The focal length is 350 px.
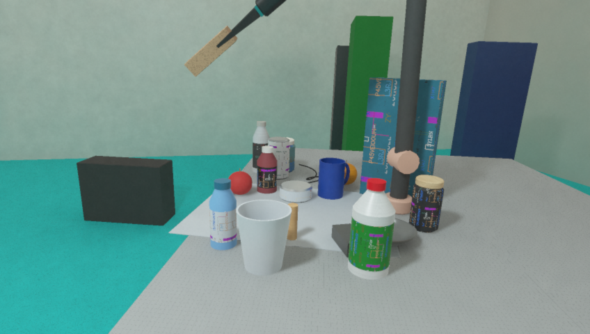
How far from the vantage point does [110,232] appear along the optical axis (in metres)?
2.136

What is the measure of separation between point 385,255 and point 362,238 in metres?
0.050

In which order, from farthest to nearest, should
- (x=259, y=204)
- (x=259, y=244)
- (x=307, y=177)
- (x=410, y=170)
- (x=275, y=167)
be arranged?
(x=307, y=177) → (x=275, y=167) → (x=410, y=170) → (x=259, y=204) → (x=259, y=244)

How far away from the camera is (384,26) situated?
2.648 meters

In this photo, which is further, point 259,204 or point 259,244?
point 259,204

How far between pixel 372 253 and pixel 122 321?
1.210 feet

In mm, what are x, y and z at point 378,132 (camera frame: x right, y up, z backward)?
(217, 89, -909)

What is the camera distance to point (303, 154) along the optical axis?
1.415 metres

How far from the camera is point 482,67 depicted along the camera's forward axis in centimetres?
192.6

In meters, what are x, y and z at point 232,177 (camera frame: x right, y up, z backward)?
(-0.163, -0.026, -0.908)

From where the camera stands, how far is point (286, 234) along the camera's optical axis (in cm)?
57.1

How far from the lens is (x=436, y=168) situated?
4.156 ft

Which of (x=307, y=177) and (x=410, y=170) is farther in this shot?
(x=307, y=177)

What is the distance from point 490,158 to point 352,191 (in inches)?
31.13

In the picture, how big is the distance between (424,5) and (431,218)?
0.442 m

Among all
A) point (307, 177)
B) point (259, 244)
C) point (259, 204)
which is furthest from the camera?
point (307, 177)

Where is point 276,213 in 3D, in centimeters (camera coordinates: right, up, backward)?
(-3.2, -8.1, -61.4)

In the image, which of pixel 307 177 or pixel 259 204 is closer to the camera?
pixel 259 204

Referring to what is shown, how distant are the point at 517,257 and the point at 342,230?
0.331 meters

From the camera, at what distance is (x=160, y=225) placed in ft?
7.372

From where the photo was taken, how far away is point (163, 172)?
2.199 m

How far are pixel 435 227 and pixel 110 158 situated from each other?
7.077 feet

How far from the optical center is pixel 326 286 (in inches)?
21.66
